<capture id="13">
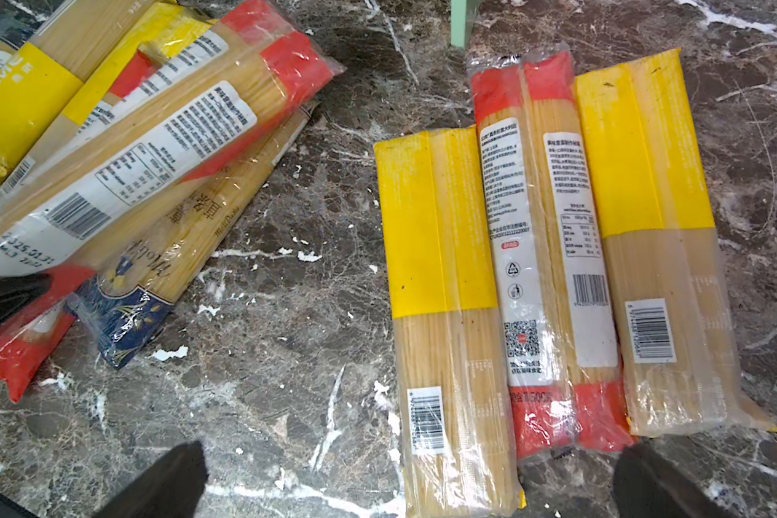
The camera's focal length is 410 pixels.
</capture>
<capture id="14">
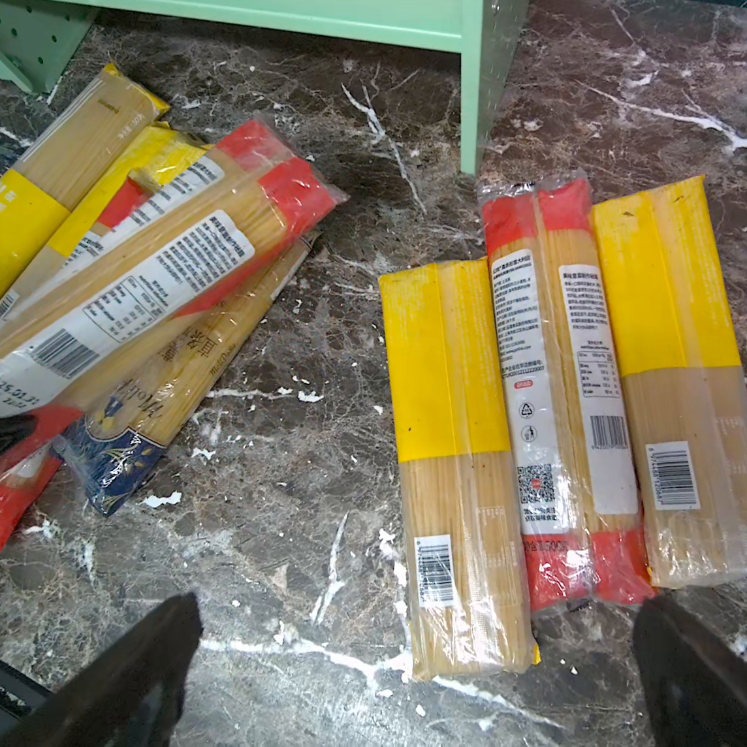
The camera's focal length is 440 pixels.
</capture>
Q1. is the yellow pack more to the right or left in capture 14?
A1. Right

